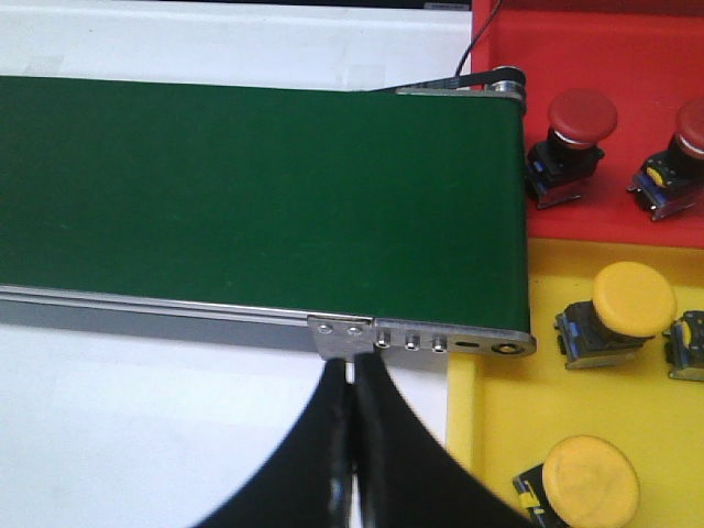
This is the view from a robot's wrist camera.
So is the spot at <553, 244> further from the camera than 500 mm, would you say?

No

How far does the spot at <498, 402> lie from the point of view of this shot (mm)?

The spot at <498, 402> is at a depth of 316 mm.

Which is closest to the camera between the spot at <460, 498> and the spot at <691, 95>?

Depth-wise, of the spot at <460, 498> and the spot at <691, 95>, the nearer is the spot at <460, 498>.

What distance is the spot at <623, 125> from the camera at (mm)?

Measured from the camera, the spot at <623, 125> is 404 mm away.

